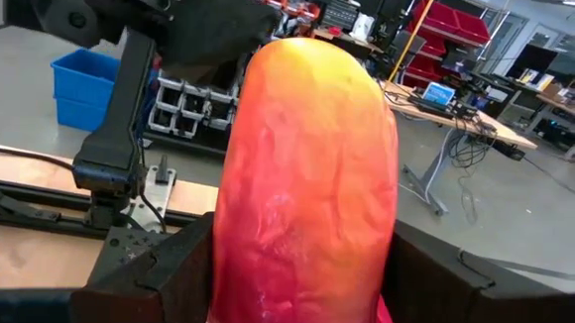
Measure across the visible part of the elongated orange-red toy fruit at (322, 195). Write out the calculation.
Physical size ~ 4.9 cm
Edges: (220, 189), (395, 200)
Size in pixels = sqrt((395 - 220)**2 + (200 - 189)**2) = 175 px
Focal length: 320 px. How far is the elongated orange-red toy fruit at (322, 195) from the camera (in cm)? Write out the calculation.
Depth = focal length * physical size / size in pixels = 320 * 4.9 / 175 = 9.0 cm
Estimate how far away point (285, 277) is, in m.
0.08
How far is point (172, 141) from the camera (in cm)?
226.4
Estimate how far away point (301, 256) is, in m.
0.08
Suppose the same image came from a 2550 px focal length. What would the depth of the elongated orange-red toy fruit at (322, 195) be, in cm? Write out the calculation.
Depth = focal length * physical size / size in pixels = 2550 * 4.9 / 175 = 71.4 cm
